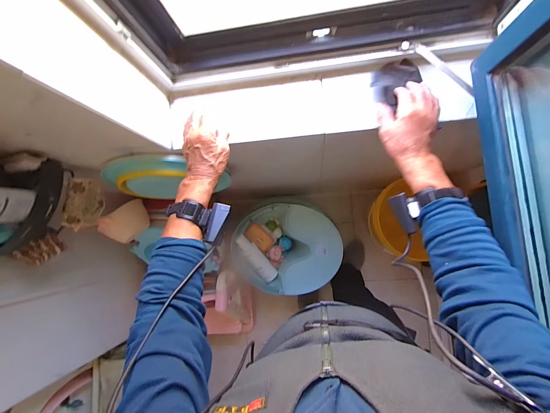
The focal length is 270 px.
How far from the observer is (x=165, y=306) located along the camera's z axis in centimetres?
36.7

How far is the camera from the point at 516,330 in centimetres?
27.4

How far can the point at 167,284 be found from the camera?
38.8 centimetres

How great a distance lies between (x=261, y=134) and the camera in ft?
1.755

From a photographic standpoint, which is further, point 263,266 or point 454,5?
point 263,266

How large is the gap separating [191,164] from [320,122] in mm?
258

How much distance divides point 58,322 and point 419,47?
3.945ft

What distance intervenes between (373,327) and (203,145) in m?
0.399

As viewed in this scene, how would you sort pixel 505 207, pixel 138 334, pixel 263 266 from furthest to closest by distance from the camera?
1. pixel 263 266
2. pixel 505 207
3. pixel 138 334

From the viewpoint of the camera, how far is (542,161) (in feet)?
3.608

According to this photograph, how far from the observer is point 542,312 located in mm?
378

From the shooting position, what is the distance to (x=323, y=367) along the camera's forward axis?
0.270 m

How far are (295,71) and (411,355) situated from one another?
498mm

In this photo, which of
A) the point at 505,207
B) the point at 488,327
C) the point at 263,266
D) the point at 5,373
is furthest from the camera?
the point at 263,266

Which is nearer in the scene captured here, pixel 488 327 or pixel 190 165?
pixel 488 327

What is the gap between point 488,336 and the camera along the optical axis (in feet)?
0.924

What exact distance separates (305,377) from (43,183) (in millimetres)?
630

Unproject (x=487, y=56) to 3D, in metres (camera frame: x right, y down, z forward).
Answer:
(0.314, -0.222, 0.406)

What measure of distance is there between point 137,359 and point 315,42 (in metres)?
0.586

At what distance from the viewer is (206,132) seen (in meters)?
0.473

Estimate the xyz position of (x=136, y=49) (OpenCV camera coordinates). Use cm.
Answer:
(-22.6, -25.5, 44.8)

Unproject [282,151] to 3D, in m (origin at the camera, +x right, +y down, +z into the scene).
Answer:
(0.038, -0.277, 1.381)

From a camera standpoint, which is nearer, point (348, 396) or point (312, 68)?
point (348, 396)
